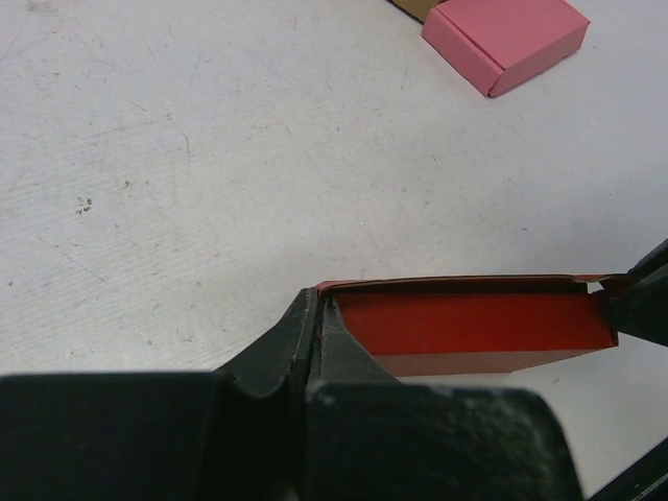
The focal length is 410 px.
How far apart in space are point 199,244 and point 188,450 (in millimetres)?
219

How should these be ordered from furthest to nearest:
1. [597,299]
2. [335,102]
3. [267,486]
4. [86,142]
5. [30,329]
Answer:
[335,102] → [86,142] → [30,329] → [597,299] → [267,486]

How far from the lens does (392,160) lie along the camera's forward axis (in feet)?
0.941

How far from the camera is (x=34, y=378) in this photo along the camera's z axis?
0.034 metres

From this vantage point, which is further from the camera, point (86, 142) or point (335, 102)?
point (335, 102)

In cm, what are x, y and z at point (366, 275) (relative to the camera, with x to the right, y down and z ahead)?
(2.1, 1.2, 24.8)

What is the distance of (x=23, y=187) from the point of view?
0.774 feet

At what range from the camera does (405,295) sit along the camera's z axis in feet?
0.529

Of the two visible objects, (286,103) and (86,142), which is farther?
(286,103)

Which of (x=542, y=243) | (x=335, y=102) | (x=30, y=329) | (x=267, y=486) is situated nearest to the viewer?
(x=267, y=486)

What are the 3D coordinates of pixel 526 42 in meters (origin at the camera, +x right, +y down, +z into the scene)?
(0.155, -0.170, 0.324)

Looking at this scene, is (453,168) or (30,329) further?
(453,168)

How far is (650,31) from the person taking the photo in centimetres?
40.5

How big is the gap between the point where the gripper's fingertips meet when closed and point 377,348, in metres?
0.029

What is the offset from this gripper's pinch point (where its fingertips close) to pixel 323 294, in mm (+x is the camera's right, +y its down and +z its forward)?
(2, -3, 0)

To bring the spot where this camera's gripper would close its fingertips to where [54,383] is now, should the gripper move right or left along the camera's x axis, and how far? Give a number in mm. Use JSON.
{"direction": "left", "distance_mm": 18}

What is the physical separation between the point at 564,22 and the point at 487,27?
76mm

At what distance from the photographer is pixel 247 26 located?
318mm

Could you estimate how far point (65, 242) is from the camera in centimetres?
22.7

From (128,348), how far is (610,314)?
0.225 meters

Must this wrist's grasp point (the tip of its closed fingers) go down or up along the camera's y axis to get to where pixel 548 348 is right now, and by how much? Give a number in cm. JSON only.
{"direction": "down", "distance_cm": 2.0}

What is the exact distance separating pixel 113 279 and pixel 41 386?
21.2cm

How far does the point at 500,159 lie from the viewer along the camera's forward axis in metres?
0.303

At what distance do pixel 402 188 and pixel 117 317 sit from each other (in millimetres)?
190

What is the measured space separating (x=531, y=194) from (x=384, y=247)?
12.4 centimetres

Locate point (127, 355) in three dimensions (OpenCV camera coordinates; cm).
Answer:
(-10.4, 5.1, 20.8)

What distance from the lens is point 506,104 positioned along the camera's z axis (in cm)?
32.8
